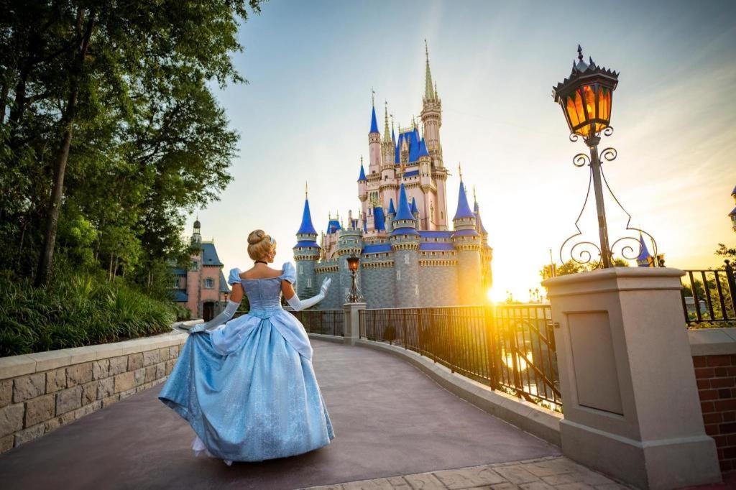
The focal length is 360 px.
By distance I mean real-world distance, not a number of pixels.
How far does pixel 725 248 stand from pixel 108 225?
34.9 metres

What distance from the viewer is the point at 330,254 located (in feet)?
222

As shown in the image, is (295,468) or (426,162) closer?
(295,468)

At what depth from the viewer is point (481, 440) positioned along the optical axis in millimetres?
3502

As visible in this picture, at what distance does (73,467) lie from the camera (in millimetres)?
3100

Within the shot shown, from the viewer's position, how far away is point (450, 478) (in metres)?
2.68

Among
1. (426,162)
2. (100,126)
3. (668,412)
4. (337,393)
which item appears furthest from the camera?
(426,162)

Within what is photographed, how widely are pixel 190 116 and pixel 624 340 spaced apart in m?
19.3

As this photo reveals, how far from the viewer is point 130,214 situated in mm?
13703

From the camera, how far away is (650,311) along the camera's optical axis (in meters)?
2.73

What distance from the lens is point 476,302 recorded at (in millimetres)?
43938

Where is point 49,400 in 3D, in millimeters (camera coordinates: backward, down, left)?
(-4168, 1823, 3725)

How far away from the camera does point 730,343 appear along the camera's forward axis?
2.81 meters

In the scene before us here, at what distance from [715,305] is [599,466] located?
54.3 ft

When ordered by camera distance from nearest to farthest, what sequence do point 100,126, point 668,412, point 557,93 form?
point 668,412 < point 557,93 < point 100,126

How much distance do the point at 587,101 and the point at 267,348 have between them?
383cm

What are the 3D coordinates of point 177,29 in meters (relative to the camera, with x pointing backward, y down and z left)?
(-9.17, -5.57, 4.90)

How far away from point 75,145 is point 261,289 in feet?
33.8

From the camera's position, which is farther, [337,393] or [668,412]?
[337,393]

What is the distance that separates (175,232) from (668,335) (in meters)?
22.2

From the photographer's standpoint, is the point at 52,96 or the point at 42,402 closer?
the point at 42,402

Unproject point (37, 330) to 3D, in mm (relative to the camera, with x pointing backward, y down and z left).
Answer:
(-4949, 1195, 4593)

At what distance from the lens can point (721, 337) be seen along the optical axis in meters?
2.88
